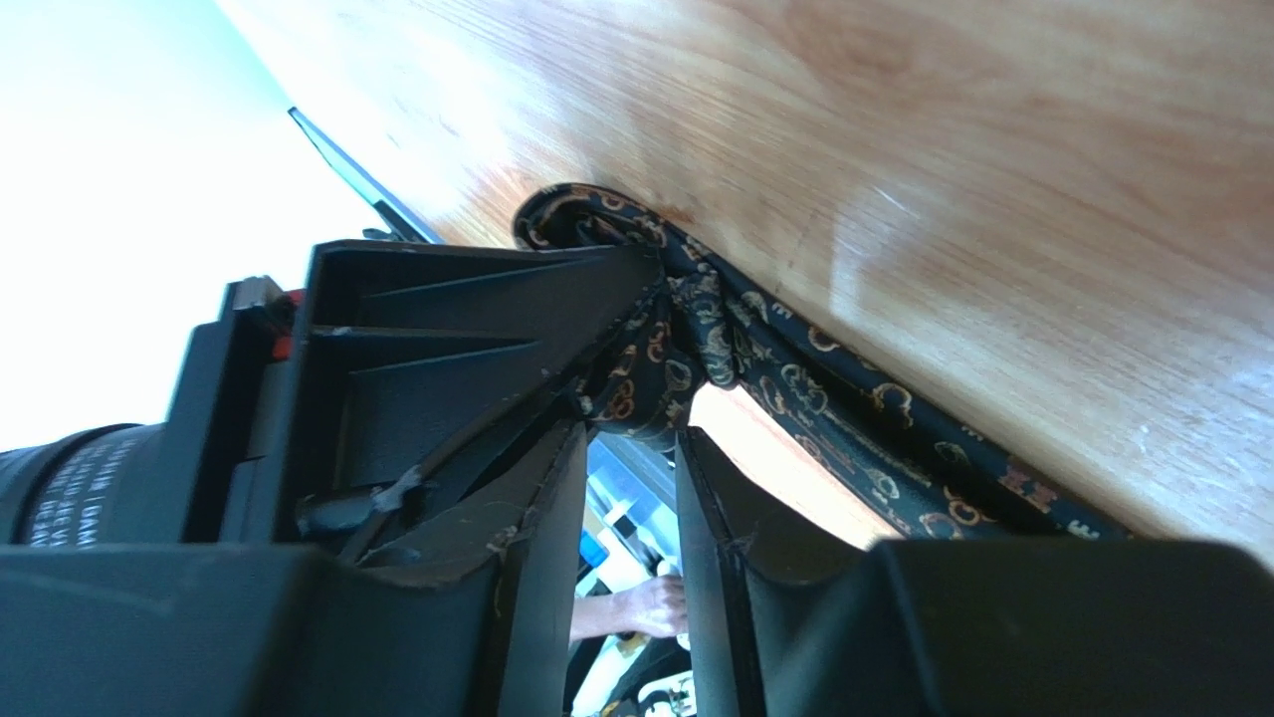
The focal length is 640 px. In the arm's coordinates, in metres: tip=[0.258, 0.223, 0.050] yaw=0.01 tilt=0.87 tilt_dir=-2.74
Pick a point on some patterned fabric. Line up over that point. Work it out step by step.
Patterned fabric: at (710, 332)
Going straight down, the gripper lands at: (712, 354)
Gap right in the image ≈ -0.003 m
Gap up in the image ≈ 0.006 m
Image right, in the arm's axes = (cos(yaw), sin(yaw)) = (cos(0.01), sin(0.01)) = (1.000, 0.010)
Image up, in the arm's axes = (-sin(yaw), cos(yaw)) = (-0.010, 1.000)
Move = gap right · image right + gap up · image up = -0.003 · (1.000, 0.010) + 0.006 · (-0.010, 1.000) = (-0.003, 0.006) m
Target = tip + move = (0.258, 0.223) + (-0.003, 0.006) = (0.255, 0.229) m
Distance to move = √((-0.003)² + 0.006²) = 0.007 m
Lined up already (within 0.02 m)? 0.007 < 0.02, so yes
